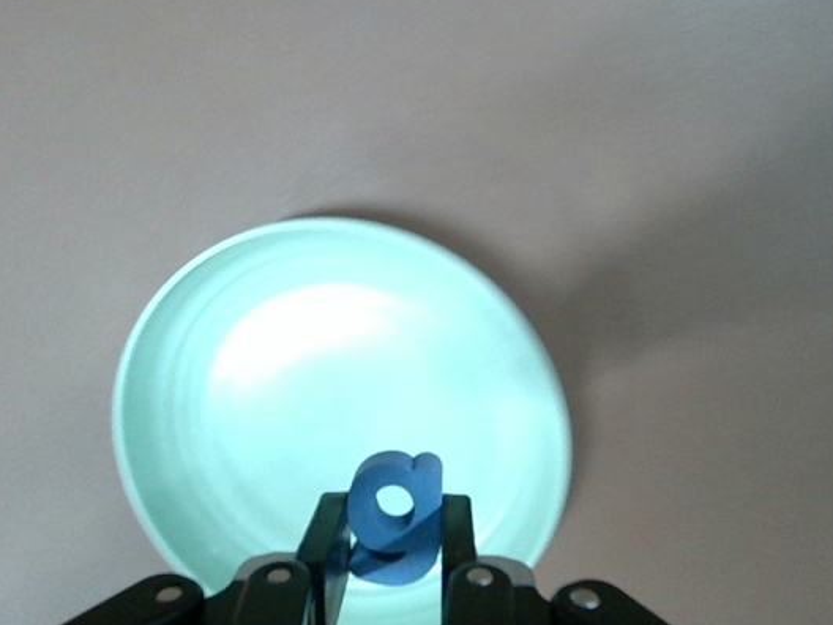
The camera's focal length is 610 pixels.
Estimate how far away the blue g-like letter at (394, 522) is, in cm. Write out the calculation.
Physical size ≈ 3.3 cm
Edge pixels: (394, 452), (394, 584)
Size in pixels = 584 − 452 = 132 px
Distance = focal length × physical size / size in pixels = 610 × 3.3 / 132 = 15.2 cm
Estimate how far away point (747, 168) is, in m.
0.24
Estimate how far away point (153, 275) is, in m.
0.28
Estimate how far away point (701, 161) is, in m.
0.24
